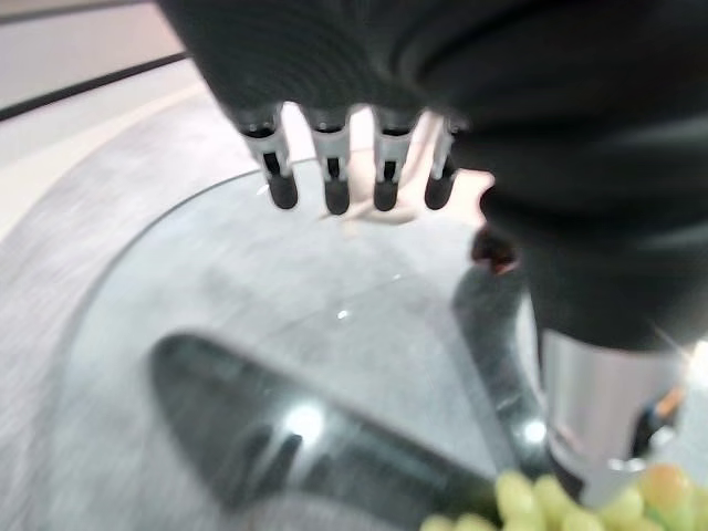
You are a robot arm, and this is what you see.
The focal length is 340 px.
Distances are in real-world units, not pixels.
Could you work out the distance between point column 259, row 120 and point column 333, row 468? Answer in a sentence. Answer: The straight-line distance between point column 259, row 120 and point column 333, row 468 is 208mm.
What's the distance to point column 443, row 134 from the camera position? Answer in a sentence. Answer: Along the camera's viewing axis, point column 443, row 134 is 109mm out.
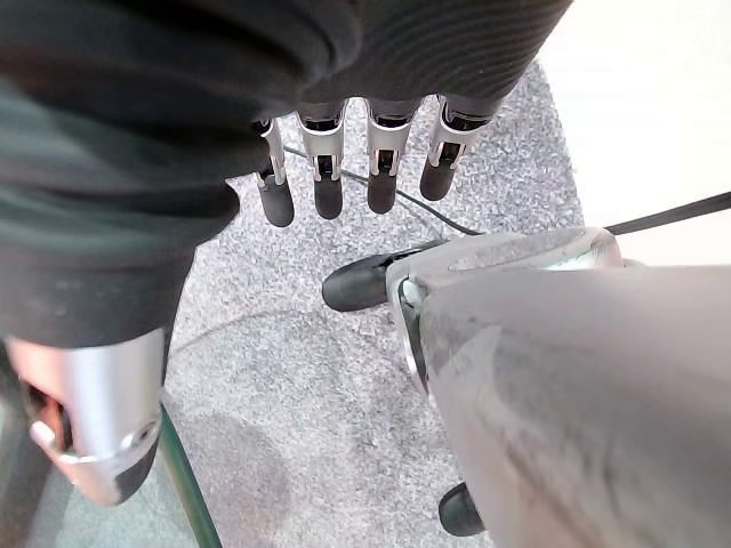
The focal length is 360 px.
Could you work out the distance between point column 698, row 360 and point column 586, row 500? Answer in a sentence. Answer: The straight-line distance between point column 698, row 360 and point column 586, row 500 is 42mm.
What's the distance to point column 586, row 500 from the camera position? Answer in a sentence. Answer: Along the camera's viewing axis, point column 586, row 500 is 74mm out.
